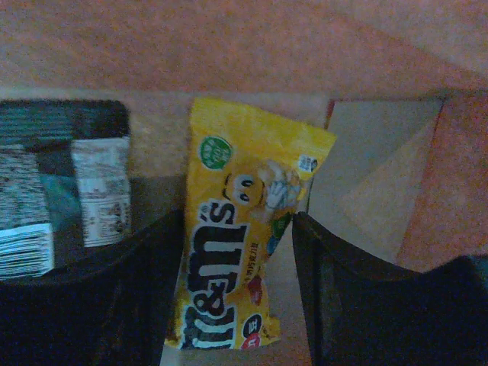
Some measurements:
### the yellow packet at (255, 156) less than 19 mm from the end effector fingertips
no

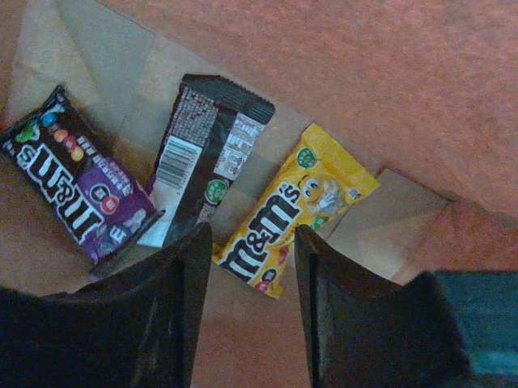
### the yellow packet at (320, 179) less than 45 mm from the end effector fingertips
no

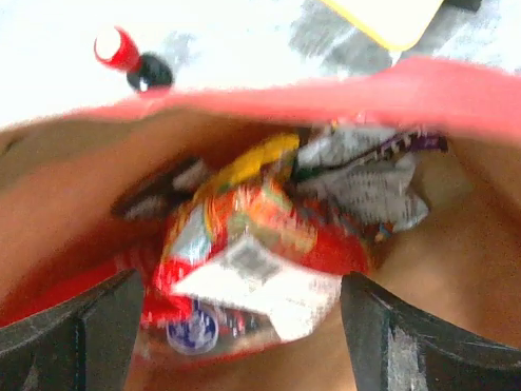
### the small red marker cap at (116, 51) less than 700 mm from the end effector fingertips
yes

